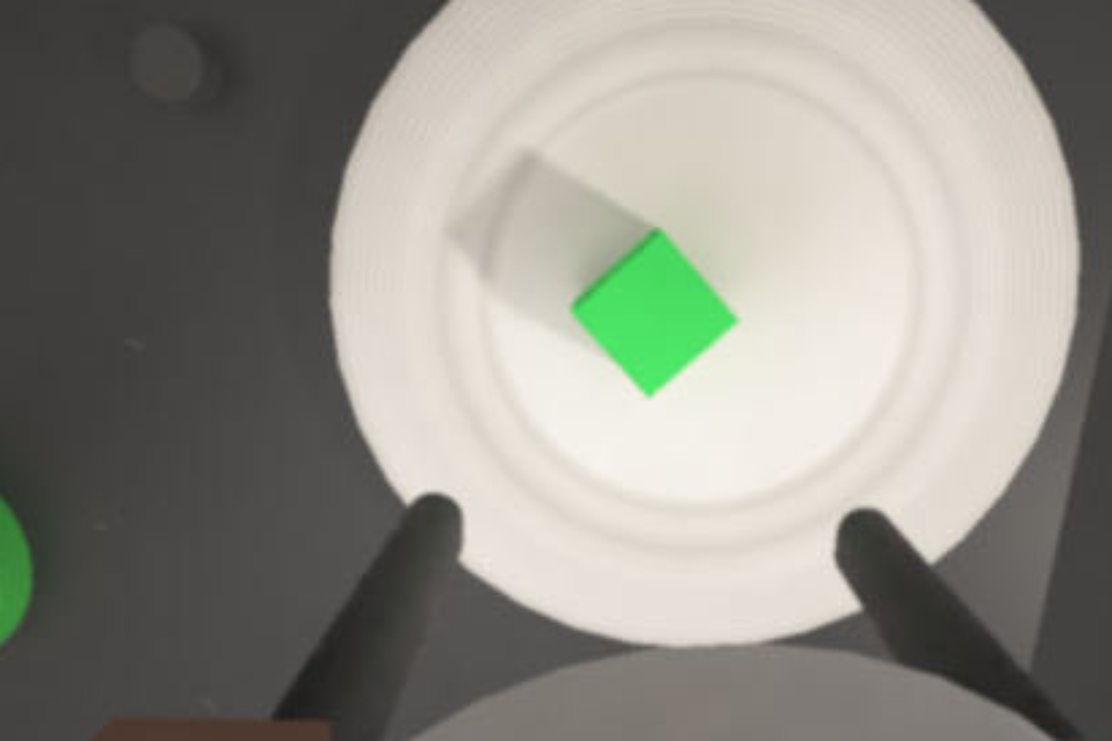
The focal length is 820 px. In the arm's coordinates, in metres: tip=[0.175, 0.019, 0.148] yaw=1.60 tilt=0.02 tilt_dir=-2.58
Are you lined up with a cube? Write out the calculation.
Cube: at (653, 312)
Spot straight below the gripper: (633, 381)
Offset right in the picture ~ 0.004 m
Offset up in the picture ~ 0.029 m
Picture right, in the arm's axes = (cos(yaw), sin(yaw)) = (cos(1.60), sin(1.60)) = (-0.029, 1.000)
Picture up, in the arm's axes = (-sin(yaw), cos(yaw)) = (-1.000, -0.029)
Move = offset right * picture right + offset up * picture up = 0.004 * (-0.029, 1.000) + 0.029 * (-1.000, -0.029) = (-0.029, 0.003) m
Goal = tip + move = (0.175, 0.019) + (-0.029, 0.003) = (0.146, 0.022) m
Distance to move = sqrt((-0.029)**2 + 0.003**2) = 0.029 m
Lined up (within 0.02 m)? 0.029 >= 0.02, so no
